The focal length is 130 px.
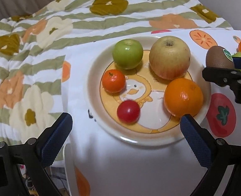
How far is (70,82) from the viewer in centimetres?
22.6

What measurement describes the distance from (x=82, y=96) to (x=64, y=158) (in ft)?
0.36

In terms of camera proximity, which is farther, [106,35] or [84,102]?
[106,35]

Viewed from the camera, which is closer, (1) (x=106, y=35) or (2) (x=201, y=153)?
(2) (x=201, y=153)

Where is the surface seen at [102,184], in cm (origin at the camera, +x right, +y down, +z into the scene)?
(-2.5, 12.3, 14.8)

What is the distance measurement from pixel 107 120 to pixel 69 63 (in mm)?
158

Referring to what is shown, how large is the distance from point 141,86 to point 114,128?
3.35 inches

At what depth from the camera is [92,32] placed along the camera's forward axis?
58.7cm

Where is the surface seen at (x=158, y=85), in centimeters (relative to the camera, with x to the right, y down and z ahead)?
(6.3, -2.1, 20.5)

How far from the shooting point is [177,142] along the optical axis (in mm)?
166

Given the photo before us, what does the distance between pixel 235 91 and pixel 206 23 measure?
75.1 cm

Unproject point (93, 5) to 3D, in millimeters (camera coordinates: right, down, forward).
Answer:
(-196, -614, 689)

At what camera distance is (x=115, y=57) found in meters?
0.20

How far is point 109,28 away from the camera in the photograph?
23.32 inches

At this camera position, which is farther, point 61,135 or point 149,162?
point 149,162

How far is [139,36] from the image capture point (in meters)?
0.22

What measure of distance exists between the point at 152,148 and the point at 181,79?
0.10 metres

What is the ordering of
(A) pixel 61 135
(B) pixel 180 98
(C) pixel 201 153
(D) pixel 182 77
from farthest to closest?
(D) pixel 182 77, (B) pixel 180 98, (A) pixel 61 135, (C) pixel 201 153

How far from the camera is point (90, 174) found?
6.08 inches

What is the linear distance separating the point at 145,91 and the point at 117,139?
8.6cm

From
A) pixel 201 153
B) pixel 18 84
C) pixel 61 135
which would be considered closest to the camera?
pixel 201 153

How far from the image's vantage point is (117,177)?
0.15 metres

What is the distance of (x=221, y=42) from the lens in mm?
253
